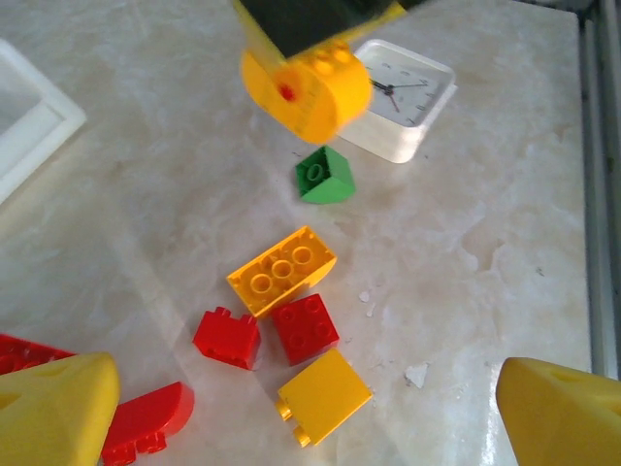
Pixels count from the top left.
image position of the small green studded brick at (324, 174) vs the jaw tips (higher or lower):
higher
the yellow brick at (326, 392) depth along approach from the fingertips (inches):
3
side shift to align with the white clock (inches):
right 4
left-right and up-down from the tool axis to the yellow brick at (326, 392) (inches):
right 0, down 3
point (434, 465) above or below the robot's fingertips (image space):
below
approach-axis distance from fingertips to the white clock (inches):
11
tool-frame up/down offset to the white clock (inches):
up 2
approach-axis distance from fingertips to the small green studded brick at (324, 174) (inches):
8
